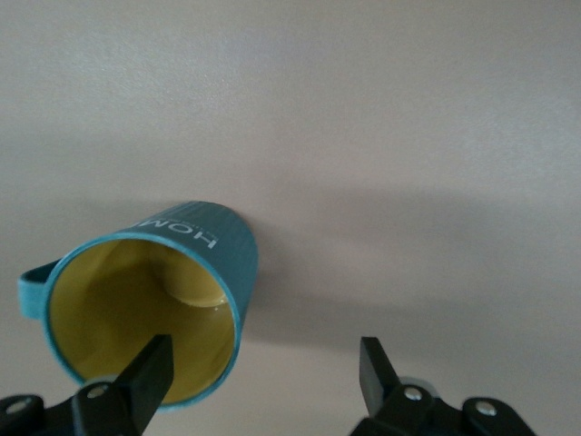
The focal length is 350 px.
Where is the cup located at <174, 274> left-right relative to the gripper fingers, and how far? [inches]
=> For the cup located at <174, 274>: 2.6 inches to the left.
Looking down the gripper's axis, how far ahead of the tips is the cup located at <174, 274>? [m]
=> It's 0.073 metres.
